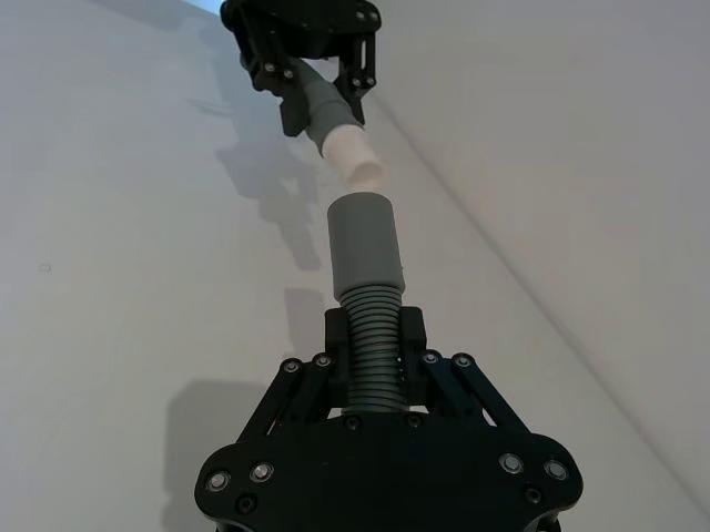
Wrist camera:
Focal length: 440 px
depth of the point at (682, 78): 35.3cm
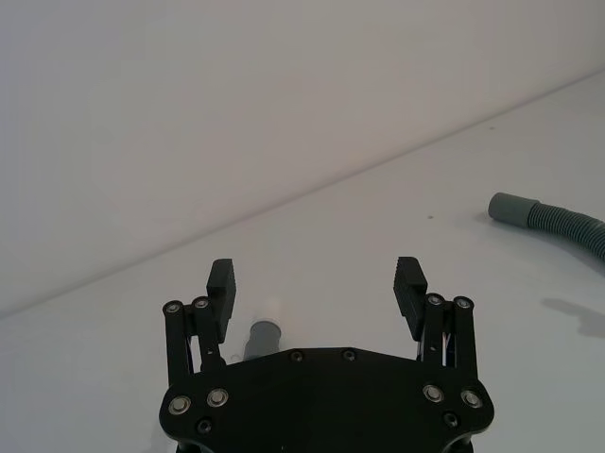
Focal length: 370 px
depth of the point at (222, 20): 34.9cm
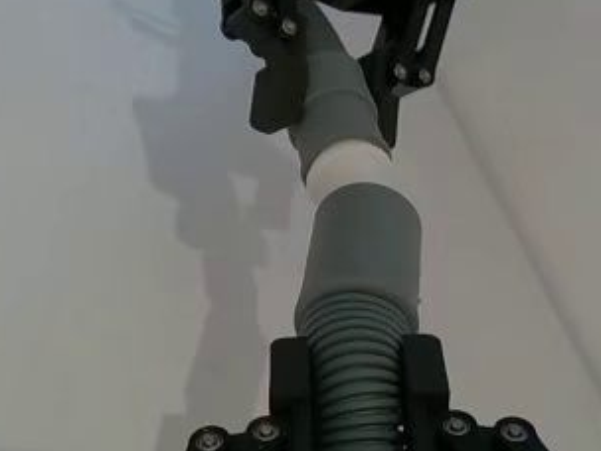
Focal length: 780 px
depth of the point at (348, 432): 15.5cm
